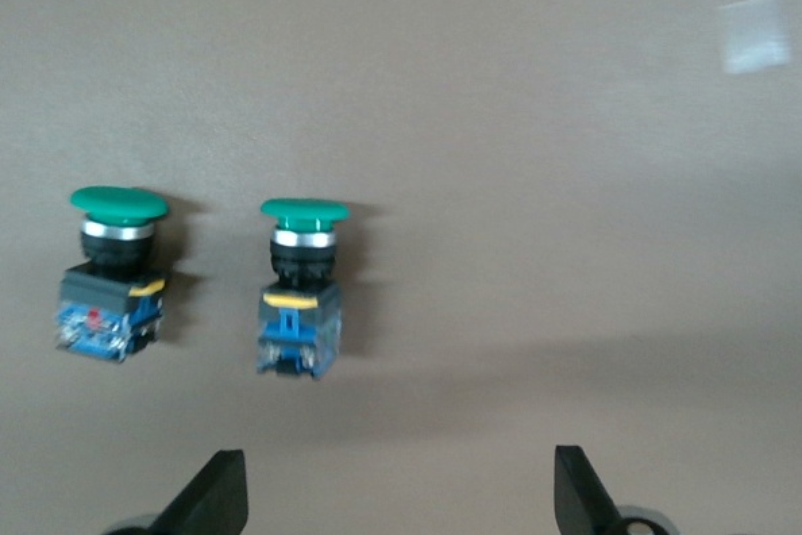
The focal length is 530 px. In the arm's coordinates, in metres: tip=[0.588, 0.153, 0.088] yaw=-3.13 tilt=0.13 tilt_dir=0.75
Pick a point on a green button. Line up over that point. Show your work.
Green button: at (115, 207)
Going straight down, the gripper lands at: (434, 351)
Offset right in the image ~ -0.140 m
Offset up in the image ~ 0.076 m
Image right, in the arm's axes = (cos(yaw), sin(yaw)) = (cos(-3.13), sin(-3.13)) = (-1.000, -0.012)
Image up, in the arm's axes = (-sin(yaw), cos(yaw)) = (0.012, -1.000)
Move = offset right * image right + offset up * image up = -0.140 * (-1.000, -0.012) + 0.076 * (0.012, -1.000) = (0.141, -0.074) m
Target = tip + move = (0.588, 0.153) + (0.141, -0.074) = (0.729, 0.079) m
Distance to move = sqrt(0.141**2 + (-0.074)**2) = 0.159 m
Already lined up (within 0.02 m)? 0.159 >= 0.02, so no
